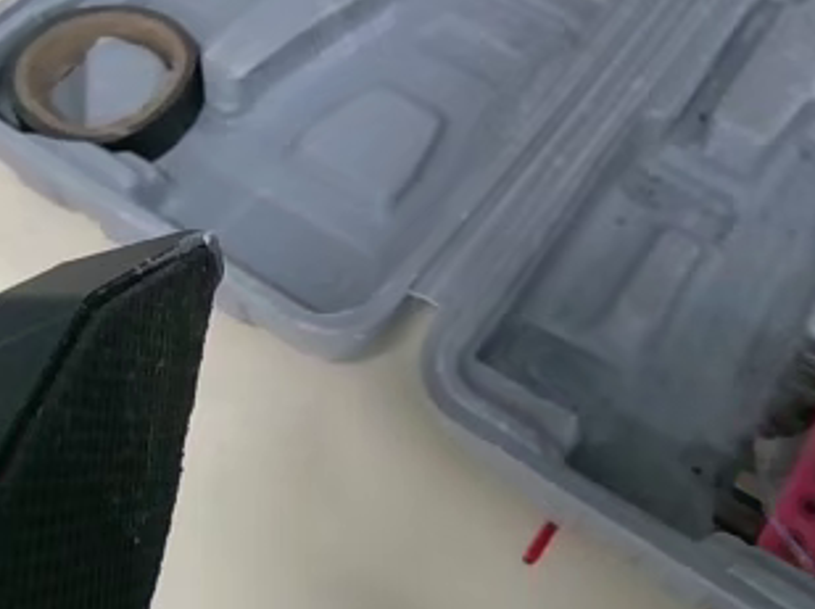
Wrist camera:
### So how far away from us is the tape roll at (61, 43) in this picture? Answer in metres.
Approximately 0.239 metres.

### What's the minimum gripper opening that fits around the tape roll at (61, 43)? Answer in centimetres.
Around 4.5 centimetres, I'd say.

